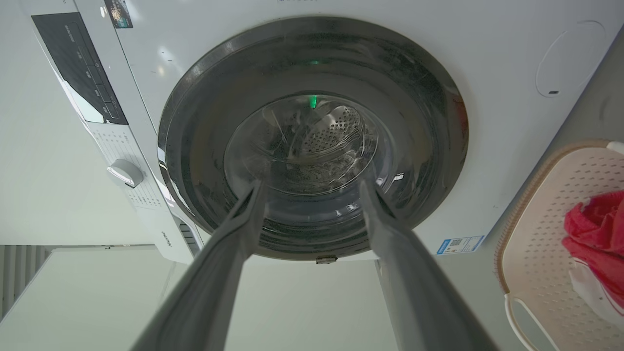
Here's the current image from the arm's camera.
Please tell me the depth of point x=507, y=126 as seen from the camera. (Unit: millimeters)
417

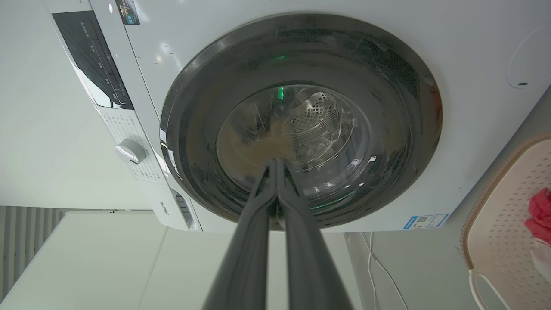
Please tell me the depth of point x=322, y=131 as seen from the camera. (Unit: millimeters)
453

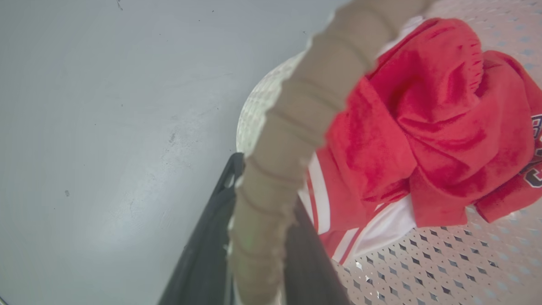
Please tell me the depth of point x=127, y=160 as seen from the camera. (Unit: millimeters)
418

